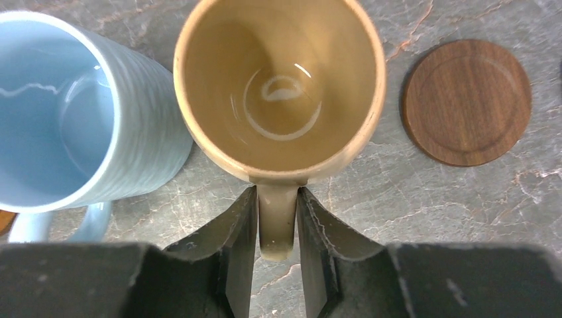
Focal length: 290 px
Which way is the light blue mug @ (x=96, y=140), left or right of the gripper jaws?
Left, that's it.
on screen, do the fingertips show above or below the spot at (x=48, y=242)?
The fingertips appear above the spot at (x=48, y=242) in the frame.
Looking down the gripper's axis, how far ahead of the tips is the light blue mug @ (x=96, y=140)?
The light blue mug @ (x=96, y=140): 6.0 centimetres.
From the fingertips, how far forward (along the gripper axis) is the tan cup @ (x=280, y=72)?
The tan cup @ (x=280, y=72) is 6.2 centimetres ahead.
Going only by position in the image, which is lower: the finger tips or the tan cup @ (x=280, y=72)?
The finger tips are lower in the image.
